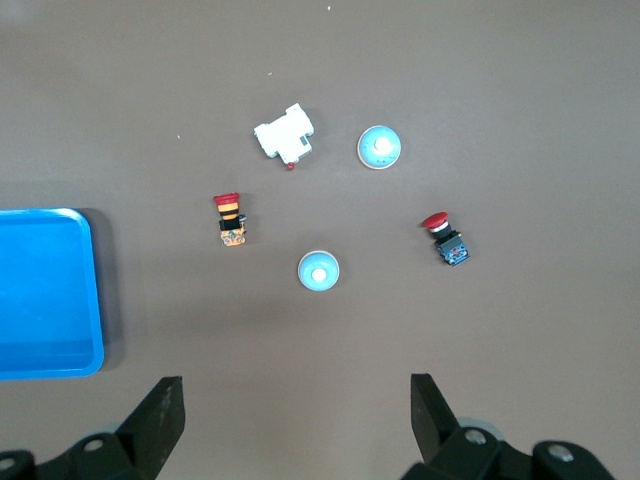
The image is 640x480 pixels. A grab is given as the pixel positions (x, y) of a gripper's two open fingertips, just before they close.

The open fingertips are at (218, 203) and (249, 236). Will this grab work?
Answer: No

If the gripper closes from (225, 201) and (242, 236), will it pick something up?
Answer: No

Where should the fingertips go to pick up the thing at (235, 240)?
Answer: [[215, 222], [252, 215]]

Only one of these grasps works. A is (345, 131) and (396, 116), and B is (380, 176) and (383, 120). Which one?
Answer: B

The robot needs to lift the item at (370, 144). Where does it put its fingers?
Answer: [[360, 127], [394, 169]]

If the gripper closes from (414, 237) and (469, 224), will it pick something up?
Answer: Yes

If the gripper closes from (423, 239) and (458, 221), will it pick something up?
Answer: Yes

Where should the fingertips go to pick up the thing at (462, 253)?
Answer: [[427, 247], [461, 229]]

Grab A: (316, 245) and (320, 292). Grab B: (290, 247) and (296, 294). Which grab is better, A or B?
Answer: A

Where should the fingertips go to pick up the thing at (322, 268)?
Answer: [[293, 268], [343, 270]]

